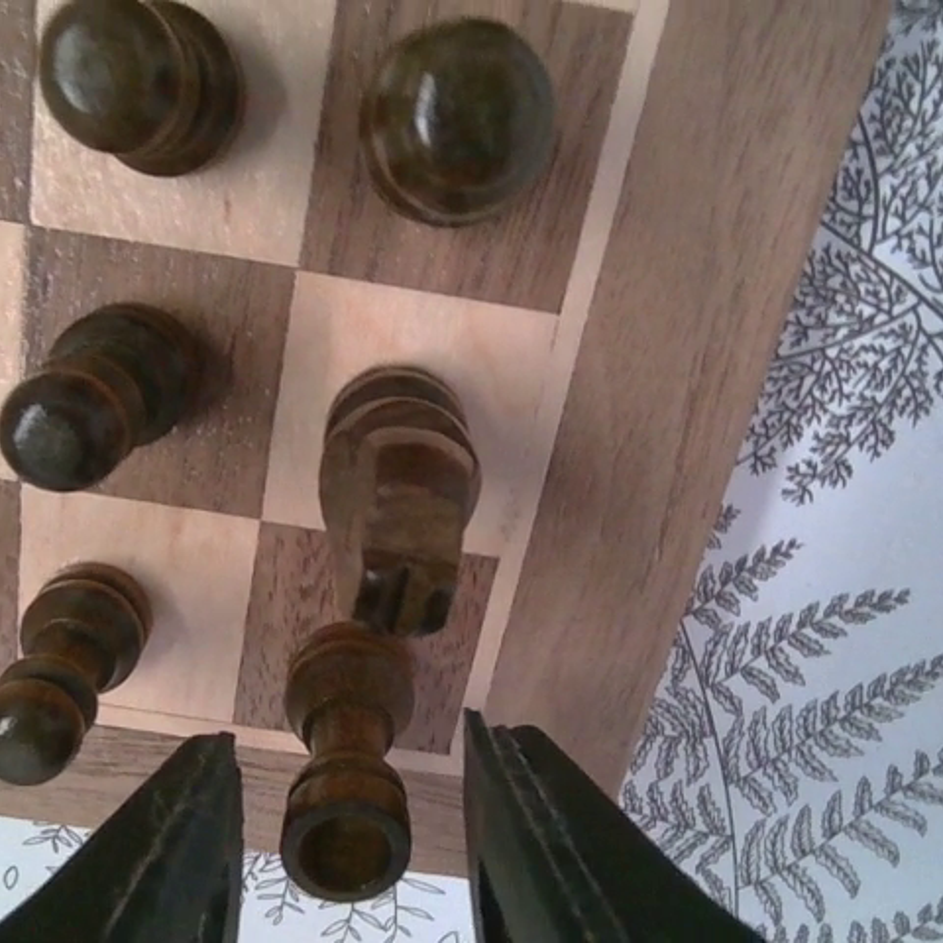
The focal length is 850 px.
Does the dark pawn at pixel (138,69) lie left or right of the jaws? It's left for the dark pawn at pixel (138,69).
